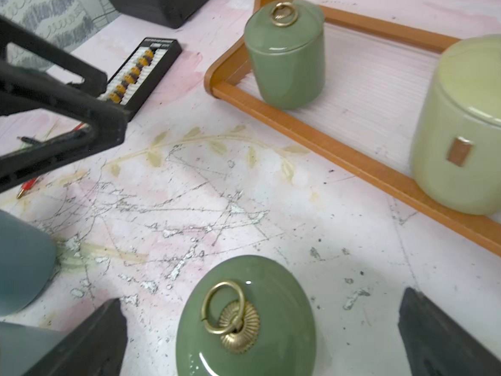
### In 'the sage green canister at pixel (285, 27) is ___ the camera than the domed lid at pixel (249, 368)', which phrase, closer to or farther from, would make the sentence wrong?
Closer to.

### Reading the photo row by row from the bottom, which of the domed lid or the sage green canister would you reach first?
The domed lid.

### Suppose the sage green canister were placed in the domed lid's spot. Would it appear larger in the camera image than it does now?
Yes.

